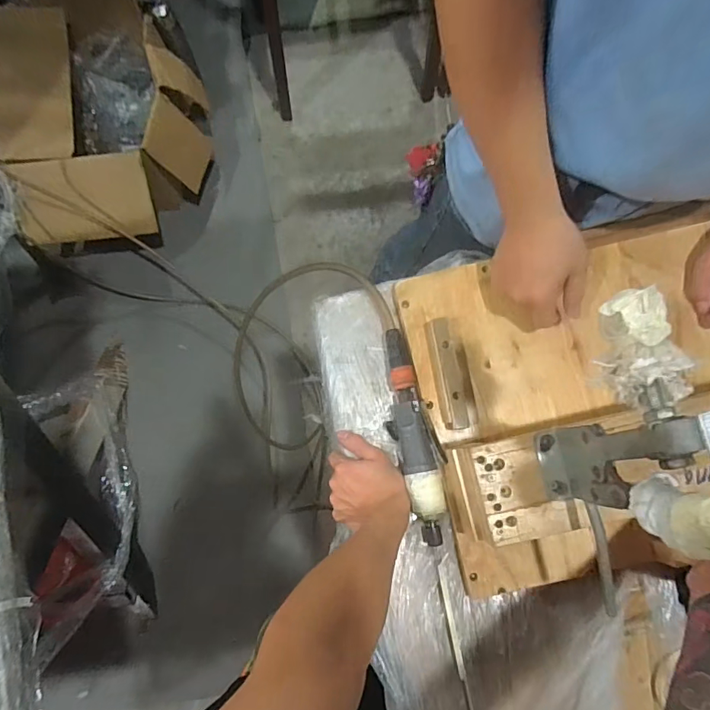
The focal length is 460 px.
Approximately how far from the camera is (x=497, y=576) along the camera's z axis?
524 mm

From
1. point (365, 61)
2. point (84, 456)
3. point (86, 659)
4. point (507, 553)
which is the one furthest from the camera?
point (365, 61)

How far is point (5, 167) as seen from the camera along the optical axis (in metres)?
1.130

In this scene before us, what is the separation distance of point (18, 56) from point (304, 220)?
33.11 inches

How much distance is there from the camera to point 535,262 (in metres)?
0.498

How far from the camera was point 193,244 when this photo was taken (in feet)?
4.520

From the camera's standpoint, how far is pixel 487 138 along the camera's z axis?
462 millimetres

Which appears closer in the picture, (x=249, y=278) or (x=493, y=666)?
(x=493, y=666)

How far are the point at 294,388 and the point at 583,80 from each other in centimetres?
103.4

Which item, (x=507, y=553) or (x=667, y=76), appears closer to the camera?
(x=667, y=76)

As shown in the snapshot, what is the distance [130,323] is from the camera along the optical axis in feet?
4.292

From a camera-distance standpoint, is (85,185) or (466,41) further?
(85,185)

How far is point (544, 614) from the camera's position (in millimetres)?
524

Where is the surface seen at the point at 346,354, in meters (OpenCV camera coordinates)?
(-0.012, 0.003, 0.593)

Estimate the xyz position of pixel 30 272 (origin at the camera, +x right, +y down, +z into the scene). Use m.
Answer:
(-0.937, -0.228, 1.316)

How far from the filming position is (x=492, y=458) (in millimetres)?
470

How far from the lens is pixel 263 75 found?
149.2 centimetres

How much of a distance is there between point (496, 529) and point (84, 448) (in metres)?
0.974

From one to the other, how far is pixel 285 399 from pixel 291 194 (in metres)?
0.615

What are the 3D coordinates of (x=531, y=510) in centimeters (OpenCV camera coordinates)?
(17.6, 15.9, 45.9)

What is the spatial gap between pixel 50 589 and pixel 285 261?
3.359 ft

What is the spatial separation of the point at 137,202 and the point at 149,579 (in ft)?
3.331

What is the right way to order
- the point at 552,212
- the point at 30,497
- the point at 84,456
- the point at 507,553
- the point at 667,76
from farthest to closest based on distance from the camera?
the point at 84,456 > the point at 30,497 > the point at 507,553 > the point at 552,212 > the point at 667,76
